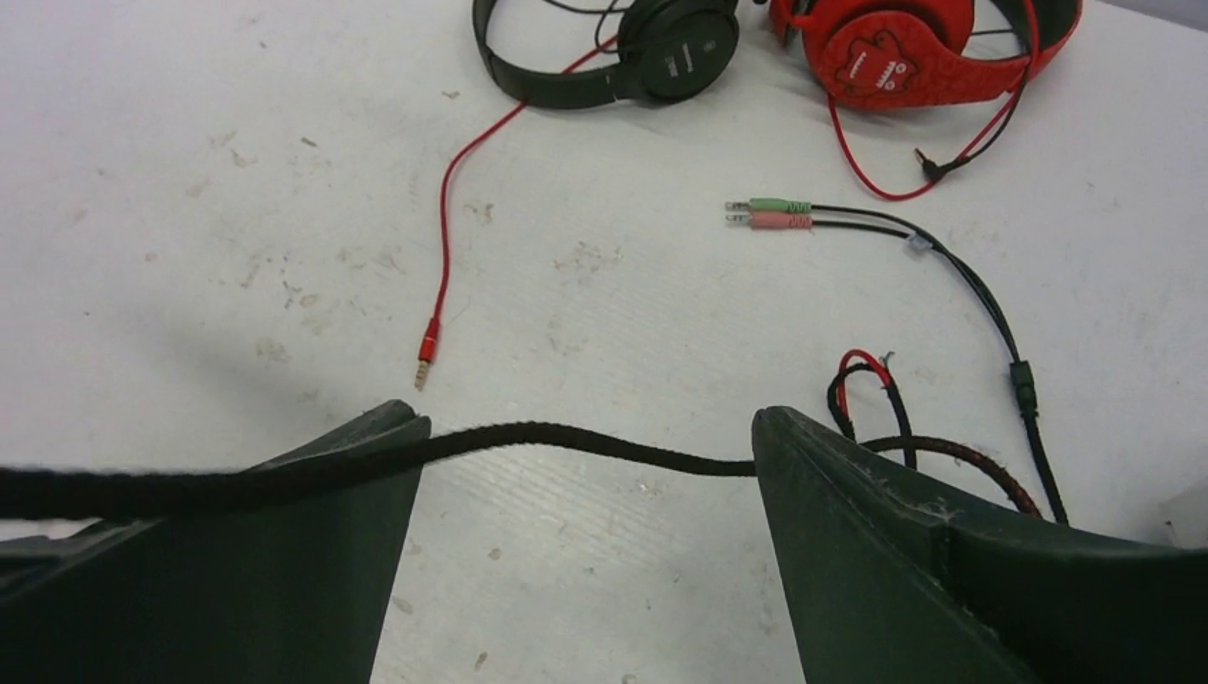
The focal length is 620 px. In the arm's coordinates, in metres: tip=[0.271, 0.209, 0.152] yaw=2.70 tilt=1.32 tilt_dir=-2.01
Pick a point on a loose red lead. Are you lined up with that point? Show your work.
Loose red lead: at (445, 230)
Where the gripper would land, going straight down: (600, 522)
Gap right in the image ≈ -0.088 m
Gap up in the image ≈ 0.161 m
Image right, in the arm's axes = (cos(yaw), sin(yaw)) = (cos(2.70), sin(2.70)) = (-0.904, 0.427)
Image up, in the arm's axes = (-sin(yaw), cos(yaw)) = (-0.427, -0.904)
Move = gap right × image right + gap up × image up = -0.088 × (-0.904, 0.427) + 0.161 × (-0.427, -0.904) = (0.011, -0.183) m
Target = tip + move = (0.271, 0.209) + (0.011, -0.183) = (0.282, 0.026) m
Distance to move = √(0.011² + (-0.183)²) = 0.183 m
Lined up (within 0.02 m)? 0.183 ≥ 0.02, so no
